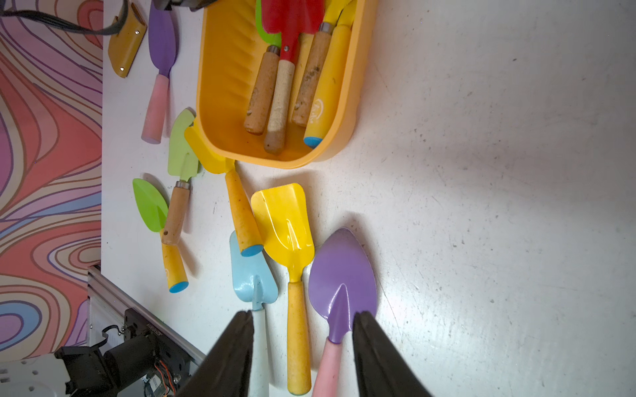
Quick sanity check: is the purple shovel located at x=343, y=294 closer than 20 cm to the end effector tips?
yes
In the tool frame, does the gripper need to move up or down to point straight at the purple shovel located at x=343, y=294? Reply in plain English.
In the tool frame, pointing straight at the purple shovel located at x=343, y=294 requires the gripper to move down.
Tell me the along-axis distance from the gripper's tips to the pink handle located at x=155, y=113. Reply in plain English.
The pink handle located at x=155, y=113 lies ahead of the gripper tips, along the gripper axis, by 30 cm.
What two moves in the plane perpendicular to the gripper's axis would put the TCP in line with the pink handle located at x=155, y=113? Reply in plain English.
The alignment correction needed for the pink handle located at x=155, y=113 in the gripper's frame is 24 cm left and 4 cm up.
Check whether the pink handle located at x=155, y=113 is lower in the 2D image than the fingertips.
No.
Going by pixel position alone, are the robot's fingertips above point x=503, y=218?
No.
